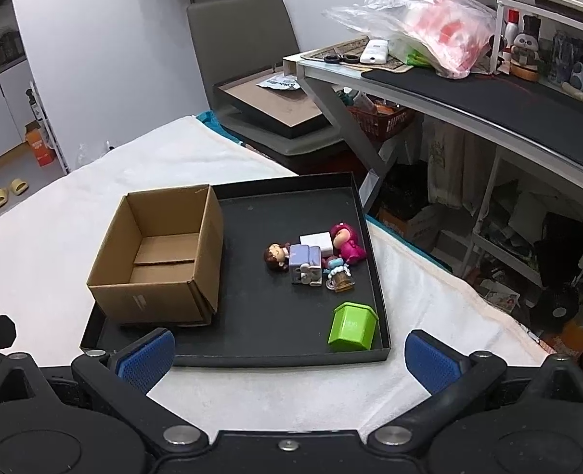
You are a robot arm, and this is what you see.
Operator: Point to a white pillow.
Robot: White pillow not visible
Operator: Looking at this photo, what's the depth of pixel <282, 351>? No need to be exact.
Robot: 44 cm
